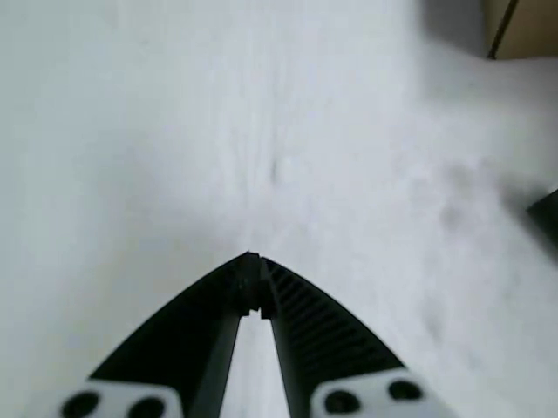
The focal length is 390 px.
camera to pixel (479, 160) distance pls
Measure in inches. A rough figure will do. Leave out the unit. 7
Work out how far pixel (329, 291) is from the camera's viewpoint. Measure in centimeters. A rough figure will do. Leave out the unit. 19
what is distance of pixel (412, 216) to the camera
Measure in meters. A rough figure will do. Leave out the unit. 0.19
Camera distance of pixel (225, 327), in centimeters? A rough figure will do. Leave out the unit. 10
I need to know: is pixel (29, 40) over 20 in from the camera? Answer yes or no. No
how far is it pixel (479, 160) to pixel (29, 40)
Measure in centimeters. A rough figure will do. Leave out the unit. 32
